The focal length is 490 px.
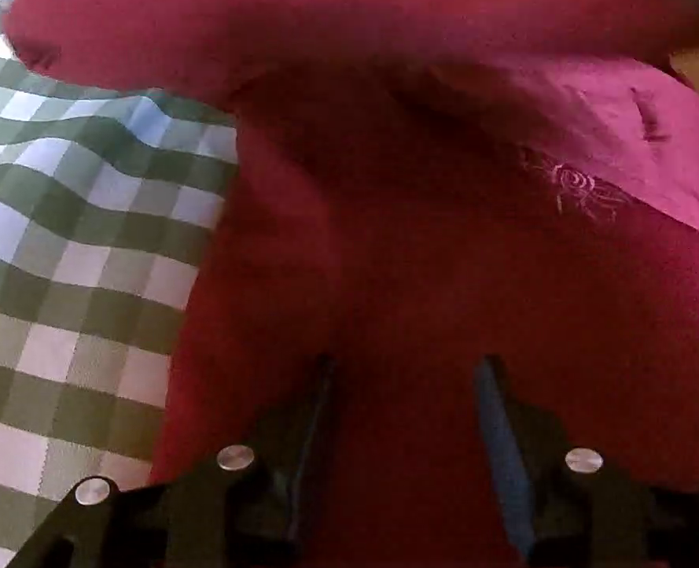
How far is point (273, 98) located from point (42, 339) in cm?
11.0

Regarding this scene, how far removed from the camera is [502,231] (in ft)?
0.564

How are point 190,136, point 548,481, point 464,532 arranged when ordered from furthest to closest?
point 190,136, point 464,532, point 548,481

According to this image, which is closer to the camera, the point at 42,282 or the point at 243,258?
the point at 42,282

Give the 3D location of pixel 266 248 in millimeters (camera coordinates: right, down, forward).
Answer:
(-24, -10, 137)

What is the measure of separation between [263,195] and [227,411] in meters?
0.068

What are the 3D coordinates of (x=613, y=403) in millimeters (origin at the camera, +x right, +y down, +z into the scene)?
(90, 43, 146)

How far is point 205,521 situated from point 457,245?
0.123 metres

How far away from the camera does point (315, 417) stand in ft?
0.314

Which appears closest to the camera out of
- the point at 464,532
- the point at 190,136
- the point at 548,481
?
the point at 548,481

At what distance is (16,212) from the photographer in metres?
0.111

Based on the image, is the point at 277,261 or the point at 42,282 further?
the point at 277,261

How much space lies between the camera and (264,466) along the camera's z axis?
3.17 inches

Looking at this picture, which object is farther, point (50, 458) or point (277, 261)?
point (277, 261)

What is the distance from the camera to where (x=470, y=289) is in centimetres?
15.2

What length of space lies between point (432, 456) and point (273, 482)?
52 millimetres

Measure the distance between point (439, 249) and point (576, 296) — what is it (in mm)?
58

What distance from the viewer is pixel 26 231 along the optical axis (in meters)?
0.111

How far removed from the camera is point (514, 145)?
0.203 meters

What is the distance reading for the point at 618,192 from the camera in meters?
0.213

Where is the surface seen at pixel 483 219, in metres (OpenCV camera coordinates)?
(0.050, -0.024, 0.173)

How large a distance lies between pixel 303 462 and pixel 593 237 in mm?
163

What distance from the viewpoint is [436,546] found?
0.104 meters
